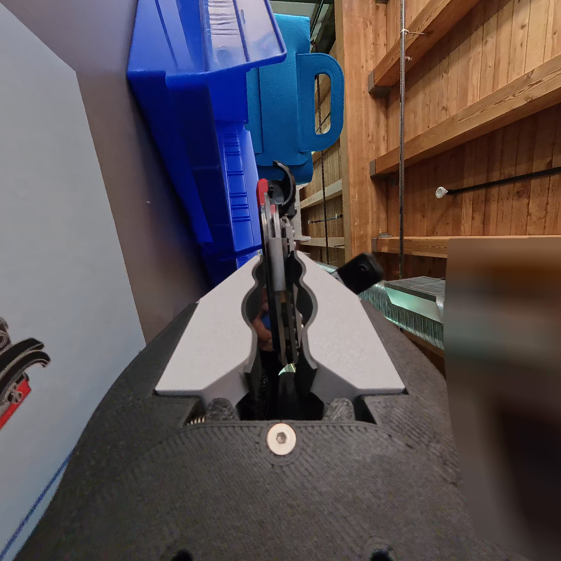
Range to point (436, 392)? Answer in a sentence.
From the look of it, point (436, 392) is 2.5 in from the camera.

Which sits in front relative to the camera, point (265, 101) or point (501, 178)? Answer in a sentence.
Weighing point (265, 101) against point (501, 178) for camera distance, the nearer is point (265, 101).

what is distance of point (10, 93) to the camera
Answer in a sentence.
In camera coordinates, point (10, 93) has a depth of 2.5 in.

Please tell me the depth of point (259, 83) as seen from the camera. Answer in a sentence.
The camera depth at point (259, 83) is 19.3 in.

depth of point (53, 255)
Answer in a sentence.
The z-distance from the camera to point (53, 255) is 2.8 in.

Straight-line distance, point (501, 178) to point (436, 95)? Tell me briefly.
Straight-line distance, point (501, 178) to point (436, 95): 55.6 in.

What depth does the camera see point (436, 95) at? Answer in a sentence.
The camera depth at point (436, 95) is 112.6 in.

